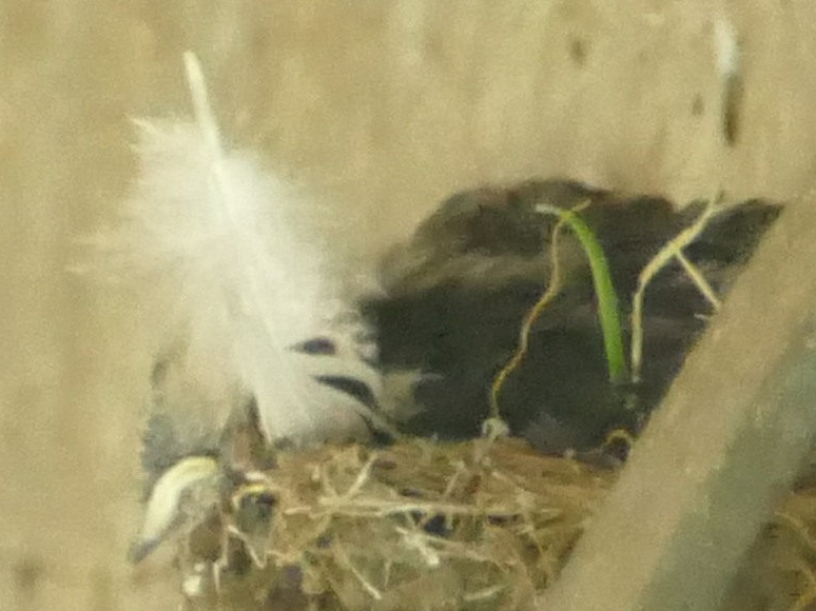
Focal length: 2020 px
### Tell me how long the downy feather located at (238,292) is, end to end.
A: 2 inches
B: 4 inches
A

### distance from camera to the green grass sprout located at (600,289)?
A: 48 inches
B: 23 inches
C: 11 inches
C

### distance camera the downy feather located at (238,292)
A: 11 inches
B: 6 inches
A

### From the downy feather located at (238,292), how far is the green grass sprout located at (600,289)?
A: 2 inches
B: 1 inch
A

